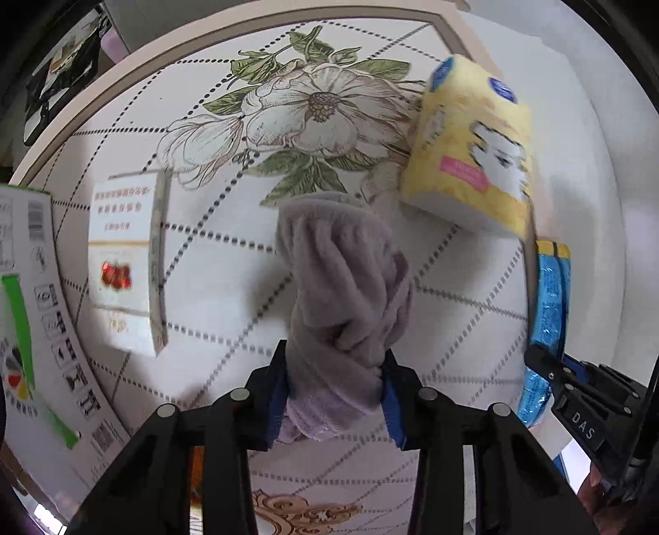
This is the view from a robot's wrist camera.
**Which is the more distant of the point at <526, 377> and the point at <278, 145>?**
the point at <526, 377>

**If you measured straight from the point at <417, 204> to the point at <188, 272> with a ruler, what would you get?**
approx. 0.119 m

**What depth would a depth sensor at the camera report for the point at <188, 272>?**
approx. 0.112 m

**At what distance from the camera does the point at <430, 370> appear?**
approx. 0.136 m

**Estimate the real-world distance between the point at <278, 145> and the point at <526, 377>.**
approx. 0.243 m

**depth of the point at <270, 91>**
approx. 0.104 m

